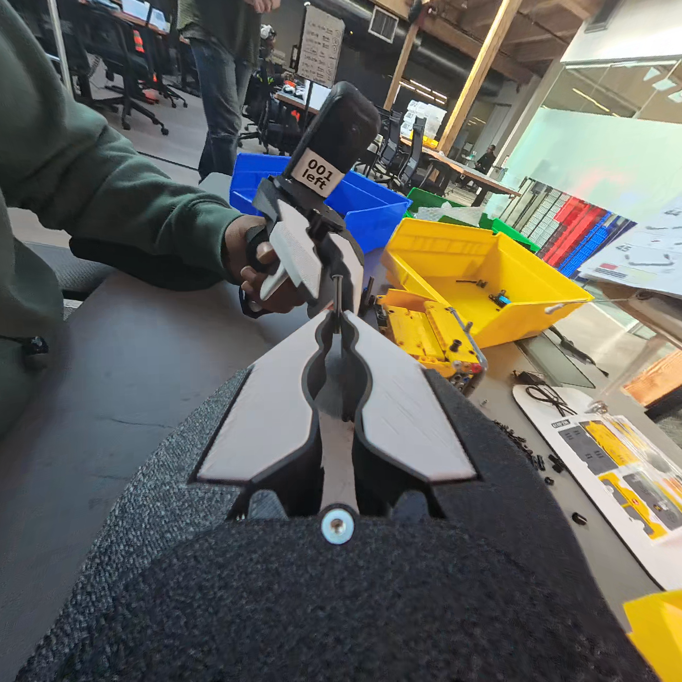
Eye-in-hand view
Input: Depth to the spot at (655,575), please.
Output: ~0.24 m
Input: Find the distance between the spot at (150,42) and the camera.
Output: ~3.05 m
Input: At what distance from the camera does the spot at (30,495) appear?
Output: ~0.16 m
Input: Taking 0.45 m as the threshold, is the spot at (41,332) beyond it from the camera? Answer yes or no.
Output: no
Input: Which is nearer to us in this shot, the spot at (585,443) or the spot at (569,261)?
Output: the spot at (585,443)
